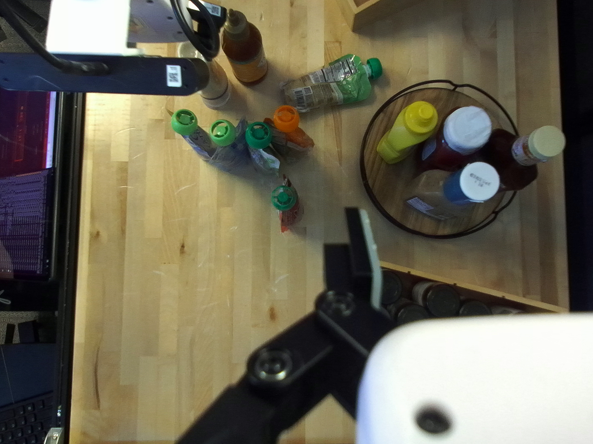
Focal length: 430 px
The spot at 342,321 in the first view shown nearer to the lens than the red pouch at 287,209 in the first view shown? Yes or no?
yes
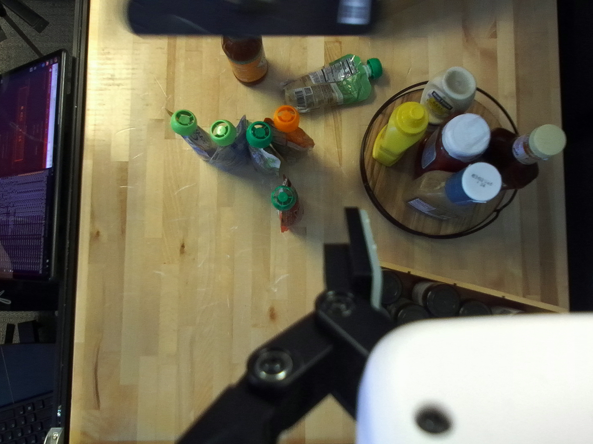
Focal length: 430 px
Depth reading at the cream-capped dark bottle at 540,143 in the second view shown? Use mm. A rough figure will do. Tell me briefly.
Estimated at 447 mm.
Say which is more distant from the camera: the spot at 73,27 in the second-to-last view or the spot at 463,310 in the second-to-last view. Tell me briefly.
Probably the spot at 463,310 in the second-to-last view.
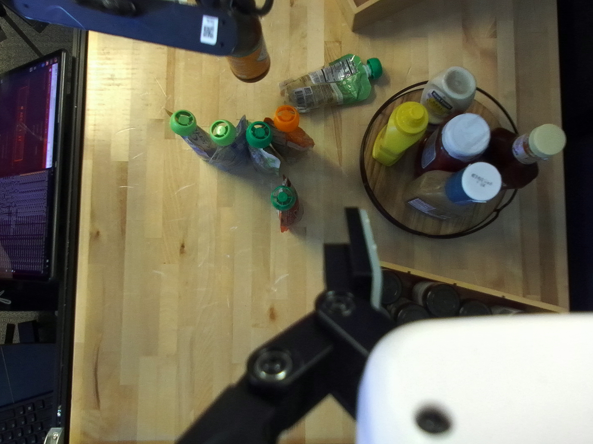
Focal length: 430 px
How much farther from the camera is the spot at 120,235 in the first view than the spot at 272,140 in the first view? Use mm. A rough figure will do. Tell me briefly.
by 101 mm
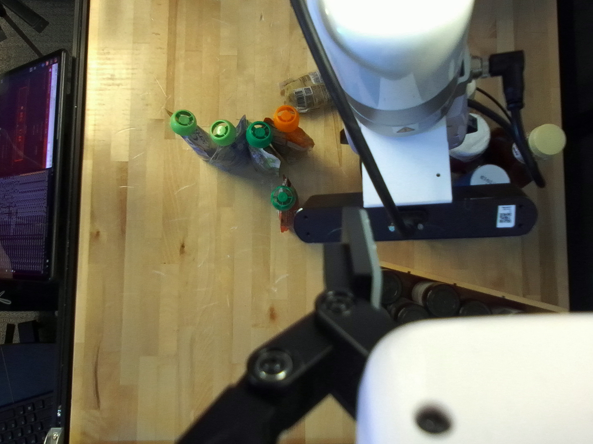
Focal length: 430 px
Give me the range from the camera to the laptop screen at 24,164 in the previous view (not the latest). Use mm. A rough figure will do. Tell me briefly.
724 mm, roughly.
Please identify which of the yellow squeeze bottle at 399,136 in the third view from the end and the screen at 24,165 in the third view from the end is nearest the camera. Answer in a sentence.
The yellow squeeze bottle is closer to the camera.
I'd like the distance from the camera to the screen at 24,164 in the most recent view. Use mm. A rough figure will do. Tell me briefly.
Estimated at 724 mm.
